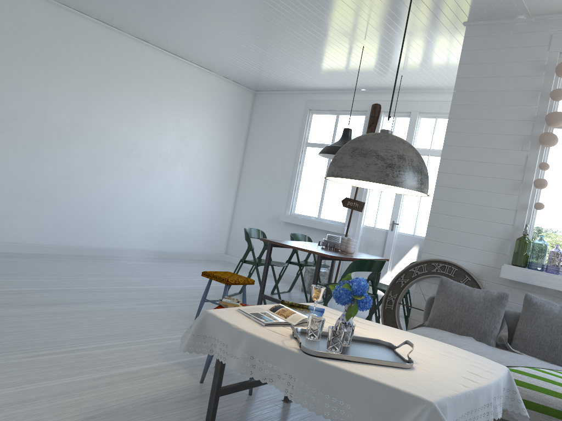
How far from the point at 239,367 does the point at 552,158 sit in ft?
12.5

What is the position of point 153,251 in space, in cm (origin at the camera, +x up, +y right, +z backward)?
(-60, -234, -897)

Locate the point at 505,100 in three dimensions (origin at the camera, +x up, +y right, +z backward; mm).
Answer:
(1208, 2267, -4921)

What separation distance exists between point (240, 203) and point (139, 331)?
6007 mm

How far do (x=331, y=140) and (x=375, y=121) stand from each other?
100 centimetres

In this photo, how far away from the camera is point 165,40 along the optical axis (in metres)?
7.87

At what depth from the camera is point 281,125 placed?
980 centimetres

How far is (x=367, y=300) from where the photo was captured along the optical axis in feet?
8.95

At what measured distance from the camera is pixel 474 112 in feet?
16.7

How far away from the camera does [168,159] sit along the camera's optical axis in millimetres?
8917

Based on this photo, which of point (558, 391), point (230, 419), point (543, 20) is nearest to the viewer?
point (230, 419)

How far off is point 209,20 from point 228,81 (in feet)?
10.3

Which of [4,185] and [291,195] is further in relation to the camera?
[291,195]

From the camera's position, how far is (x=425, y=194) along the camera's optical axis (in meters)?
2.79

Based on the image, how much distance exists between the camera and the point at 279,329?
2.69 m

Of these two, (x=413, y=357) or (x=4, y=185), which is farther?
(x=4, y=185)

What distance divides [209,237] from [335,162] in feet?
24.8

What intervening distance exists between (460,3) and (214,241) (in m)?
6.72

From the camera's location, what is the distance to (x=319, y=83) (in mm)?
8739

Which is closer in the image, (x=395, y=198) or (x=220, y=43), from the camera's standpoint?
(x=220, y=43)

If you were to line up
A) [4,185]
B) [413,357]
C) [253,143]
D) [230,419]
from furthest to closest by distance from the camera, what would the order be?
[253,143], [4,185], [230,419], [413,357]

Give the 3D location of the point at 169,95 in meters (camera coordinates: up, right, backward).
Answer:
(2.23, -1.99, -8.72)

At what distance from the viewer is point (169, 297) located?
19.9 feet
